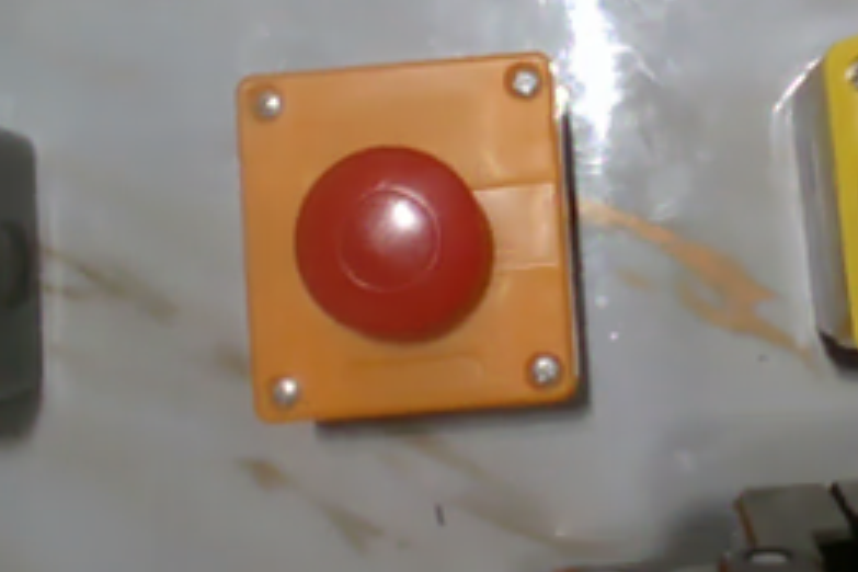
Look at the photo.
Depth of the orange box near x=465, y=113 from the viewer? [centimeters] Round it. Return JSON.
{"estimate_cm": 33}
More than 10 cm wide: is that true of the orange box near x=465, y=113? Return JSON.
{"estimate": false}
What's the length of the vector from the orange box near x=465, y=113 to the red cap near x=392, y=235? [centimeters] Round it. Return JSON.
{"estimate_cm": 4}
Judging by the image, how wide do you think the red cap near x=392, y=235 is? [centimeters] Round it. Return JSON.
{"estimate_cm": 4}
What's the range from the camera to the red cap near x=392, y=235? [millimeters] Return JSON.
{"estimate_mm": 307}
